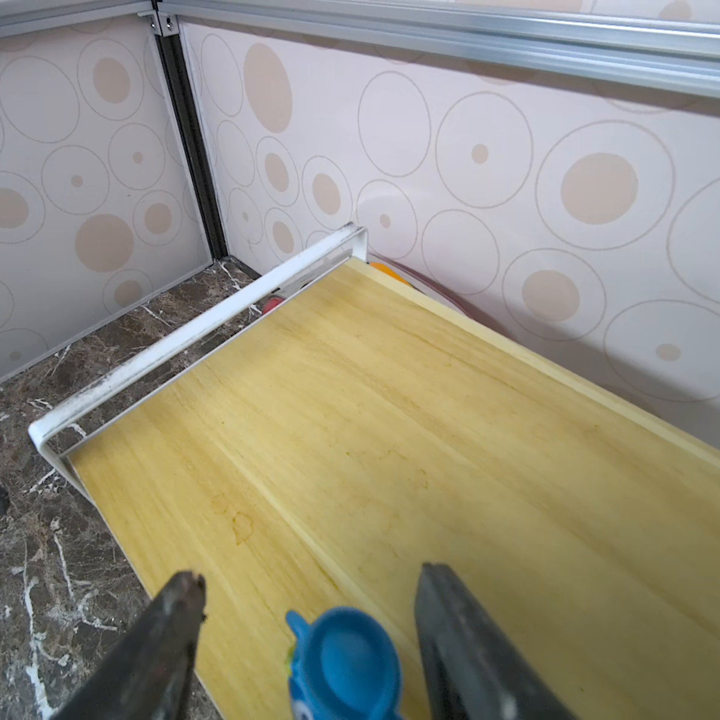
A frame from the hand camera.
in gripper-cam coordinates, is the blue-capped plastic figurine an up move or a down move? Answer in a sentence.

Aiming the end effector at the blue-capped plastic figurine requires, in the camera image, a move down.

